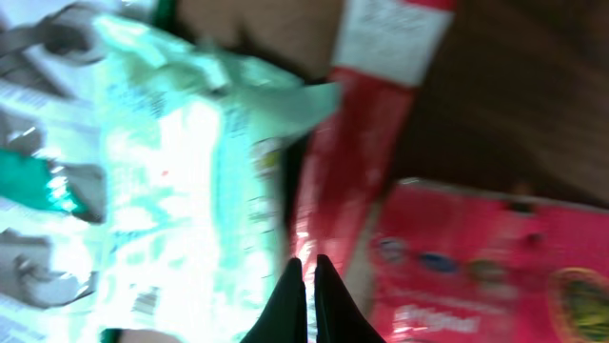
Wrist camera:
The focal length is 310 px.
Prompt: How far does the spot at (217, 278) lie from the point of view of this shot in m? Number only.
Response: 0.115

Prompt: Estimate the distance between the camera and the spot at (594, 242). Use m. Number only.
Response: 0.102

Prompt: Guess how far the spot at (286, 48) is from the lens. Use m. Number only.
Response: 0.114

